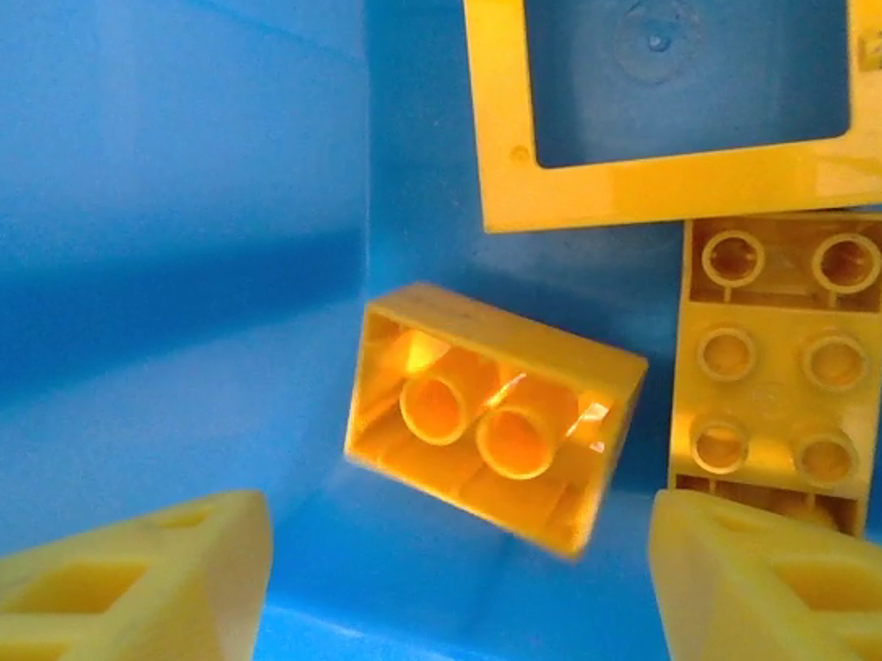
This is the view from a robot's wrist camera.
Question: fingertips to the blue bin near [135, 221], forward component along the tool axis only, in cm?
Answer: 1.5 cm

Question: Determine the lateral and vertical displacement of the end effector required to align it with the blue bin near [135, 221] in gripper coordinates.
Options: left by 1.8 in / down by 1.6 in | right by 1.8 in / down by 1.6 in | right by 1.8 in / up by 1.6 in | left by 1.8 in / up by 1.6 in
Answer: left by 1.8 in / up by 1.6 in

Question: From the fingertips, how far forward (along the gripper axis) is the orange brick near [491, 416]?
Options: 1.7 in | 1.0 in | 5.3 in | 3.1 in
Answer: 1.0 in

